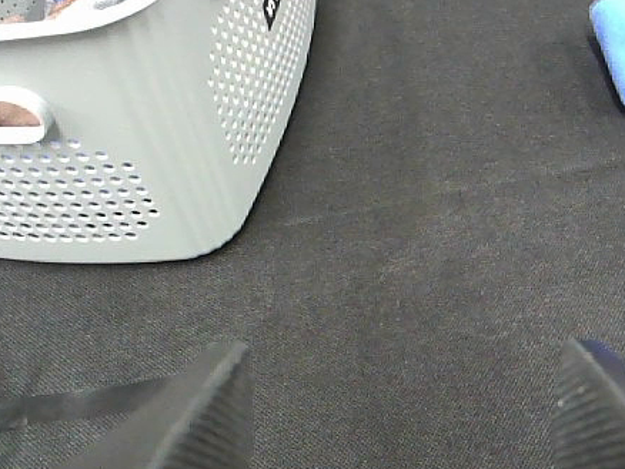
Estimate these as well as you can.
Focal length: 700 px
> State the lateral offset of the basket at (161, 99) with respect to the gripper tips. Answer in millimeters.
118mm left
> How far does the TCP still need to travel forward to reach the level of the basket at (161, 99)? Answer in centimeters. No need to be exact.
26cm
